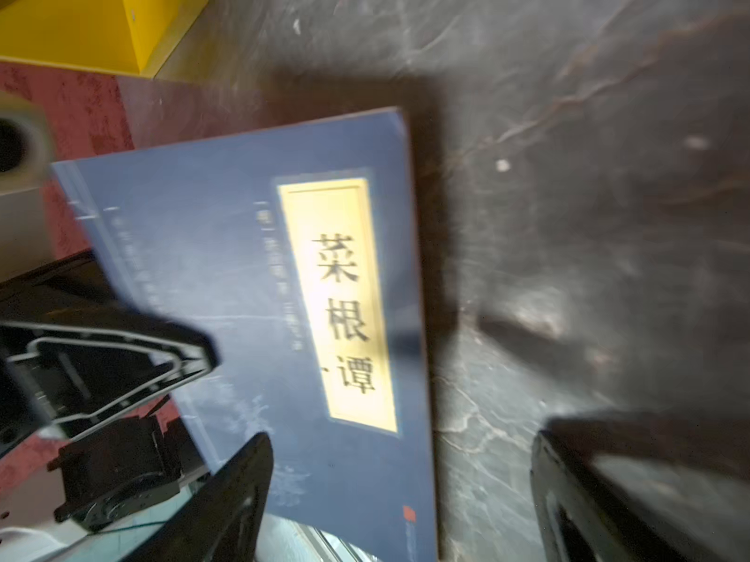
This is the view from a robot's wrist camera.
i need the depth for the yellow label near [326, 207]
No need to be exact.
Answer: 4 inches, roughly.
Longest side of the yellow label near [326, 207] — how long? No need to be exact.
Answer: 3 inches end to end.
